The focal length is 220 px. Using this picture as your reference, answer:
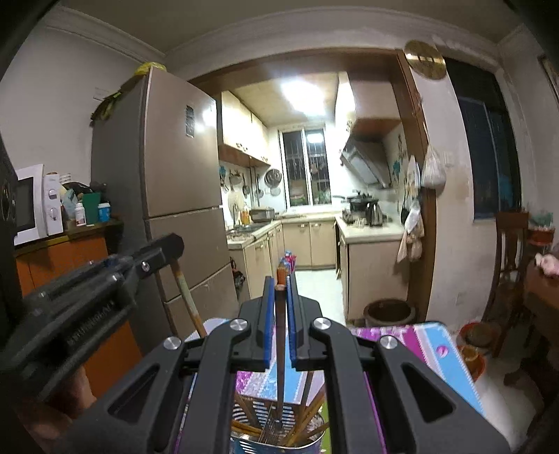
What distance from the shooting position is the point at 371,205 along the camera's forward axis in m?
1.84

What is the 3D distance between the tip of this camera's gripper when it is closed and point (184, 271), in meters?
0.89

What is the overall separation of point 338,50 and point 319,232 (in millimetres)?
2348

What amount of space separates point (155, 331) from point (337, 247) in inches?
95.39

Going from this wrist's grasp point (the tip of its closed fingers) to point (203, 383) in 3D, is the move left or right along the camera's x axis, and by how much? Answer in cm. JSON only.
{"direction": "left", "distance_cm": 2.4}

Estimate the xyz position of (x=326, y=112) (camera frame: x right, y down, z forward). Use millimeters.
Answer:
(687, -1784, 2833)

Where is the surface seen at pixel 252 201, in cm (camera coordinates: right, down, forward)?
(-46.3, -47.6, 340.8)

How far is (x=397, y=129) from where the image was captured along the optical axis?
1.47 m

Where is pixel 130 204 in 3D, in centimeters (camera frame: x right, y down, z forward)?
(-64.7, -11.7, 75.3)

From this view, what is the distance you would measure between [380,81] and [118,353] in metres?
2.41

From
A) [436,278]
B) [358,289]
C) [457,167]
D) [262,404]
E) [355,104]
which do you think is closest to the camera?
[262,404]

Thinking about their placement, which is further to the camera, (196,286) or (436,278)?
(436,278)

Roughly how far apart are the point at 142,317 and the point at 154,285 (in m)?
0.27

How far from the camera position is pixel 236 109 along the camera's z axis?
6.751 feet

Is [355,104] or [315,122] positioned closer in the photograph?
[355,104]

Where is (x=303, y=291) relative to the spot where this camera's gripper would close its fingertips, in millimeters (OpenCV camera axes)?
(266, 689, 2385)

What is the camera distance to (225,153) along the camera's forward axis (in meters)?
2.15

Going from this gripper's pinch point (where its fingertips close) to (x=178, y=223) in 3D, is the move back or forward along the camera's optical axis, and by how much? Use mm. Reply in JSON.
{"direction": "forward", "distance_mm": 748}

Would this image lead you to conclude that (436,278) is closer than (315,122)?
Yes

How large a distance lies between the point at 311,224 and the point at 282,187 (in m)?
0.85

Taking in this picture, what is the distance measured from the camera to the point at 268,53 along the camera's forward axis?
1.12 m

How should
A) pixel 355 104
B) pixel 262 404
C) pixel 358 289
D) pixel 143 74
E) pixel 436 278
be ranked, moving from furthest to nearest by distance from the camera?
pixel 358 289
pixel 355 104
pixel 436 278
pixel 143 74
pixel 262 404

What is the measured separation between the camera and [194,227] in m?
0.99

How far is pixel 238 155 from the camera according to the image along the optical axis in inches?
93.33

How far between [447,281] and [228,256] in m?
1.51

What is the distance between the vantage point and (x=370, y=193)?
9.104 ft

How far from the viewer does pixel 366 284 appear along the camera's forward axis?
155.6cm
